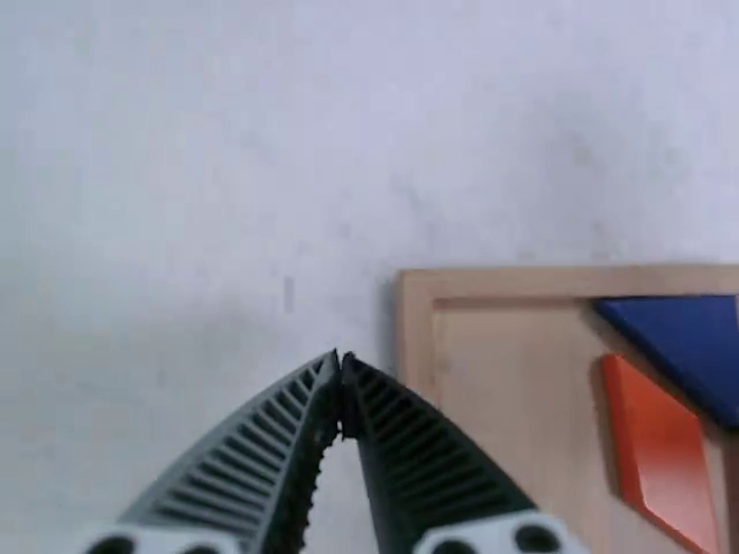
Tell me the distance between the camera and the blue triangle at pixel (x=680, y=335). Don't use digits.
Sixteen centimetres
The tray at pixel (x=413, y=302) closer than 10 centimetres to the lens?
No
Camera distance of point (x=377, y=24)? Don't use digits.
Seventeen centimetres
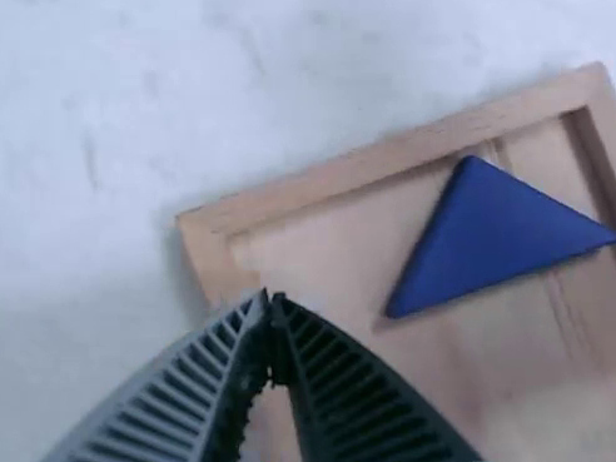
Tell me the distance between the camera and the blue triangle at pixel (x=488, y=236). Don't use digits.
Fifteen centimetres
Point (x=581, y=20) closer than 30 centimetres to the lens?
Yes
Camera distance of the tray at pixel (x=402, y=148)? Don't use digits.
Fifteen centimetres
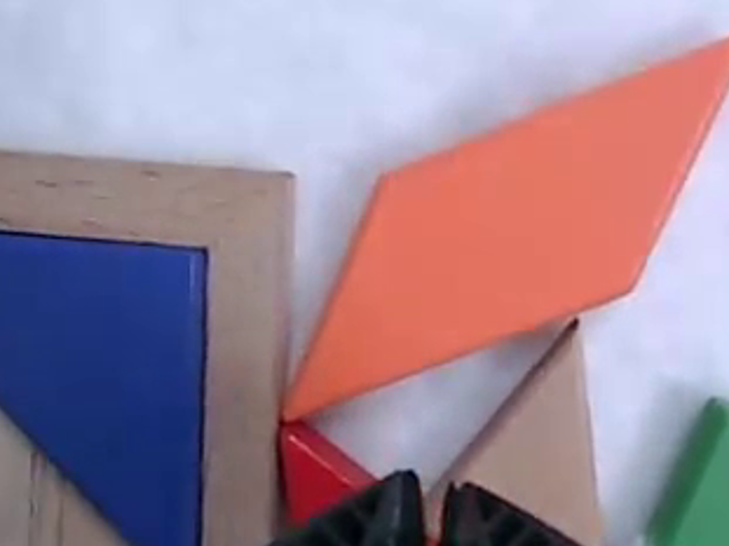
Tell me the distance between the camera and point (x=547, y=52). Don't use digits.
Fourteen centimetres
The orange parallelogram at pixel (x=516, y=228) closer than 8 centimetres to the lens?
No
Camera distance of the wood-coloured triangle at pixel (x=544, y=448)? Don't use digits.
Fourteen centimetres
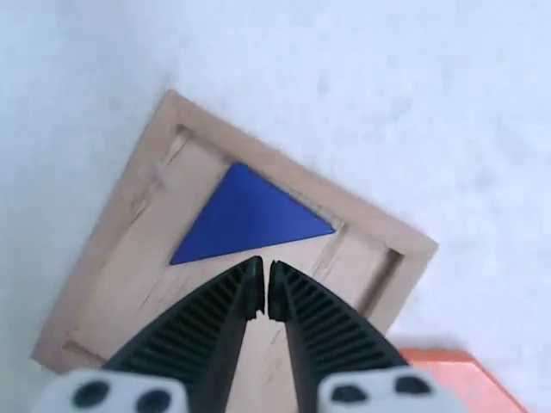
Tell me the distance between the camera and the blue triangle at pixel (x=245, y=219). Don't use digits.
Sixteen centimetres
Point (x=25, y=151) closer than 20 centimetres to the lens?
Yes
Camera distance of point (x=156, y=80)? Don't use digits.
Fifteen centimetres
